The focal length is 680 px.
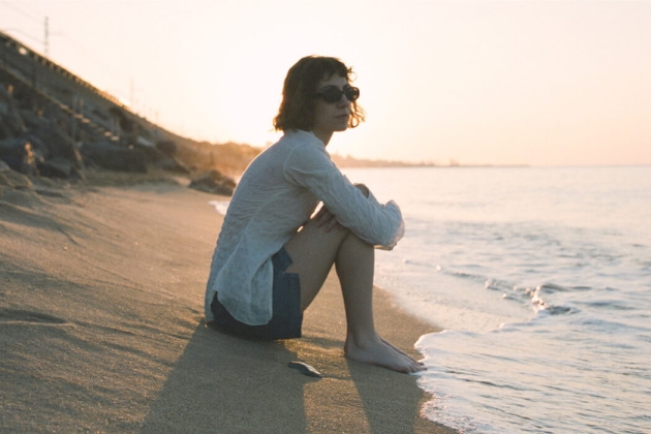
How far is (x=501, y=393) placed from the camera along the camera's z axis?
265 cm

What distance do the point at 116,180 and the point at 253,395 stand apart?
1054 cm

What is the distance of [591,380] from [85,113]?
20423 millimetres

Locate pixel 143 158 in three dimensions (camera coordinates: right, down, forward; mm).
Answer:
(-4255, -1362, 15883)

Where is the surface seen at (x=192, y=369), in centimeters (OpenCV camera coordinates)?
(-43, 49, 220)

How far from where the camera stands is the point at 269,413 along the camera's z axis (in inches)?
76.2

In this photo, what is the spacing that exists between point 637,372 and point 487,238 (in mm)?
7085

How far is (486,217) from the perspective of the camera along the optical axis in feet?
48.7

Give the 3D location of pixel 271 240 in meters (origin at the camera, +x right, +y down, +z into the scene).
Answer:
(-0.21, 0.09, 2.67)

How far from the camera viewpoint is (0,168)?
6000mm

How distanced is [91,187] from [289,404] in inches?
281

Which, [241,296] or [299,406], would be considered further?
[241,296]

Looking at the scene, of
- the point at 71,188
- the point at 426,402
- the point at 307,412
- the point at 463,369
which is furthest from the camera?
the point at 71,188

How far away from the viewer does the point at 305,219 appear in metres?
2.75

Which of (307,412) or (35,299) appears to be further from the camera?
(35,299)

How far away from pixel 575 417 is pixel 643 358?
4.25ft

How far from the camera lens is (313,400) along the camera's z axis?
214cm

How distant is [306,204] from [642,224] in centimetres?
1168

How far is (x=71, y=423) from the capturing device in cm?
160

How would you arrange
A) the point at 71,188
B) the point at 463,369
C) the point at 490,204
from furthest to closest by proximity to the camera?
1. the point at 490,204
2. the point at 71,188
3. the point at 463,369

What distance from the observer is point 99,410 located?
1.70 metres

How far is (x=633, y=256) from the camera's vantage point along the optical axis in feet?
26.2

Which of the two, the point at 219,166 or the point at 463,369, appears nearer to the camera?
the point at 463,369
